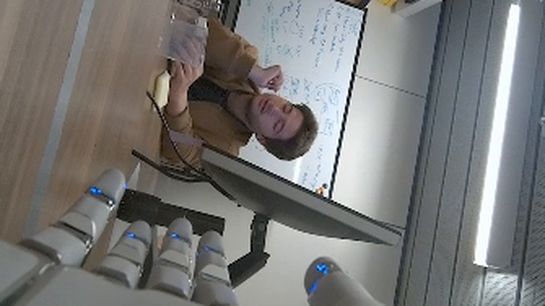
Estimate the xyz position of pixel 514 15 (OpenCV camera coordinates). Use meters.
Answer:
(1.136, -0.584, 1.935)

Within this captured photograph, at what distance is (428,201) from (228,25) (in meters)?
1.608

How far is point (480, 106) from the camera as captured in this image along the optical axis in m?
2.214

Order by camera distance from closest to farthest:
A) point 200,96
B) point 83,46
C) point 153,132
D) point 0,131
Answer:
point 0,131
point 83,46
point 153,132
point 200,96

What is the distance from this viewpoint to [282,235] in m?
2.457

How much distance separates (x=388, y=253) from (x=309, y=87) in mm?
1208

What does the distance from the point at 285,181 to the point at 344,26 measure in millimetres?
1941

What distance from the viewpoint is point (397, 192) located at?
2552 millimetres

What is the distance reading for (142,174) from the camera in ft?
2.947

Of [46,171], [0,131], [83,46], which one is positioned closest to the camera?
[0,131]

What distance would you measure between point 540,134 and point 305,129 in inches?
45.36

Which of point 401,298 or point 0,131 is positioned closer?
point 0,131

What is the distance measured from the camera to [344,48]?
7.662 feet

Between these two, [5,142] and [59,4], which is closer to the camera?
[5,142]

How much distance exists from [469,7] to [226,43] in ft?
6.589

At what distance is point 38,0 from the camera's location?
0.624 ft

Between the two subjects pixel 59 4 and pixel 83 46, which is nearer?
pixel 59 4

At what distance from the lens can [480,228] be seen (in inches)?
69.44

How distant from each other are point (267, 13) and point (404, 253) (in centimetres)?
168.4

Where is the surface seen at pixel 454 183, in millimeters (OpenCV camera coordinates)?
(1054, 179, 2231)

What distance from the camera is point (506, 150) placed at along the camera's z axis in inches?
70.21

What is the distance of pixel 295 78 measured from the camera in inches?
87.69

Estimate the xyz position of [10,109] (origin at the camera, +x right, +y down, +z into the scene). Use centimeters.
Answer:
(-13.7, -2.1, 17.9)
